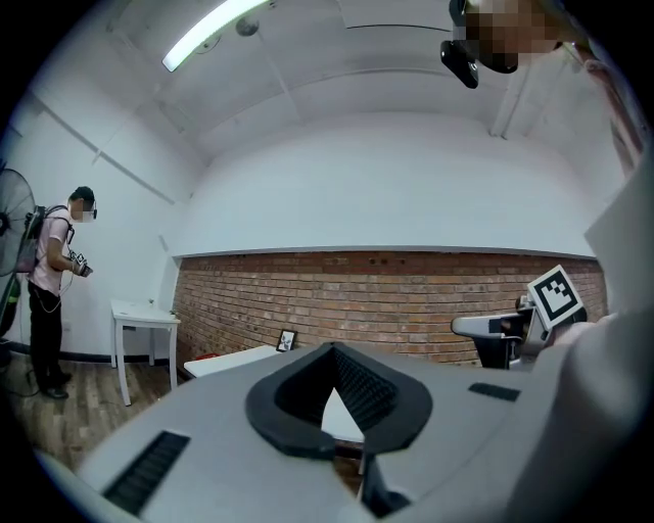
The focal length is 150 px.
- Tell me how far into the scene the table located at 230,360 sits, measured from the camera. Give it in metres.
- Roughly 0.611 metres from the viewpoint.
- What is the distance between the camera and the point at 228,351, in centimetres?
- It's about 103.2 centimetres away.
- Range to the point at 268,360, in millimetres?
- Close to 81 millimetres.
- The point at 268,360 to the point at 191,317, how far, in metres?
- Best guess: 1.899 metres.
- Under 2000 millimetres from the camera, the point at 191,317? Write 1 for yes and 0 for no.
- 1
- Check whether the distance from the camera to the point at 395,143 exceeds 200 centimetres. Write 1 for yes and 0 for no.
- 0
